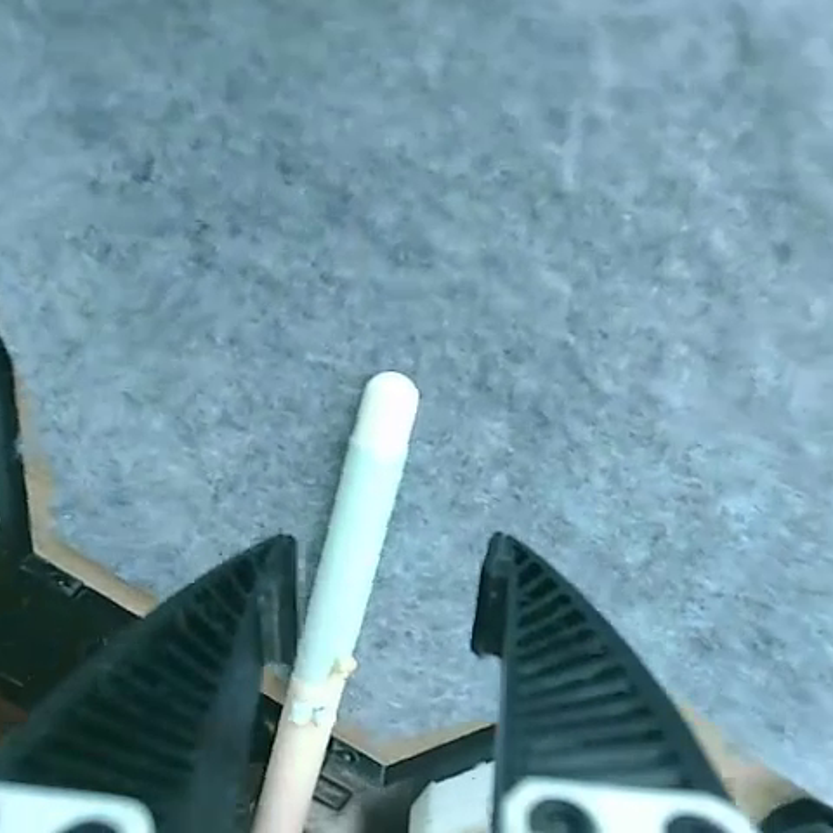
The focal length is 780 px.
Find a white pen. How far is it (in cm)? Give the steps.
Position in the image: (358, 504)
Endpoints: (311, 599), (365, 612)
Span in the image = √((365 − 311)² + (612 − 599)²) = 56 px
True span ≈ 1.2 cm
Depth = focal length × true span / span in the image = 780 × 1.2 / 56 = 16.7 cm
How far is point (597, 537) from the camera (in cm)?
16.7
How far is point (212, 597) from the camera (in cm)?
11.2
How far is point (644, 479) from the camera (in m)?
0.162
